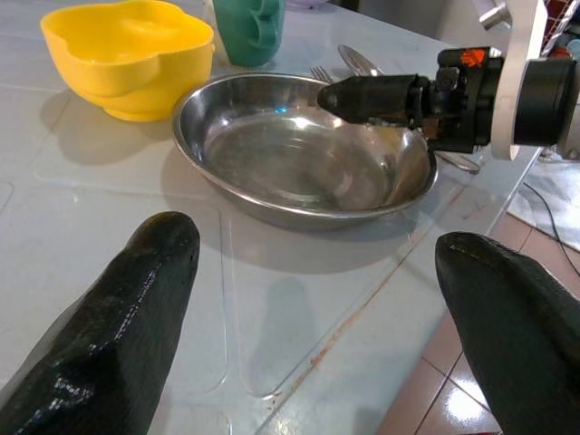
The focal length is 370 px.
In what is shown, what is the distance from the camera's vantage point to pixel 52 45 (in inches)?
8.64

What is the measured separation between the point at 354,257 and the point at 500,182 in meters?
0.143

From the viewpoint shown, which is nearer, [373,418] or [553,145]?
[373,418]

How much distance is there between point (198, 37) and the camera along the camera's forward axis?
0.900 ft

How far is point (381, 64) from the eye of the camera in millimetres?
424

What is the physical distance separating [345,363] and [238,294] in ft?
0.183

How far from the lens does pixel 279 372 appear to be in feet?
0.476

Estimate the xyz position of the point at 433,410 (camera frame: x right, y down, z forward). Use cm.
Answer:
(32.9, 45.0, 84.9)

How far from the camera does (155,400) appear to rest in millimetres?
73

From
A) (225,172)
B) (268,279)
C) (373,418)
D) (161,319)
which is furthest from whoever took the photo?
(225,172)

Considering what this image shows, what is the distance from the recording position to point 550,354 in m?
0.060

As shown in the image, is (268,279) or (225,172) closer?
(268,279)

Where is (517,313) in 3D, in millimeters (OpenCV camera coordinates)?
(42, 18, 68)

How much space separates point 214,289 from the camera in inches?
6.66

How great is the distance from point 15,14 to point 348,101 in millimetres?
387

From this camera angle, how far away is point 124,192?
0.685 ft

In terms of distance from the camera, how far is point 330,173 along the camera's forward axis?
0.811ft

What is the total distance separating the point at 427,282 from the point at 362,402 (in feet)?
0.251

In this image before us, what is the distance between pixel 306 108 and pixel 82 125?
0.159m

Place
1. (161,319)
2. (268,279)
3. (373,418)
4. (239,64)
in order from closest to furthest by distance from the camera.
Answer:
(161,319) < (373,418) < (268,279) < (239,64)

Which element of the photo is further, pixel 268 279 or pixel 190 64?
pixel 190 64

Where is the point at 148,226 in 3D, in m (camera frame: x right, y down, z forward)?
(-0.033, 0.002, 0.084)

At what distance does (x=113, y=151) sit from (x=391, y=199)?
0.583 feet
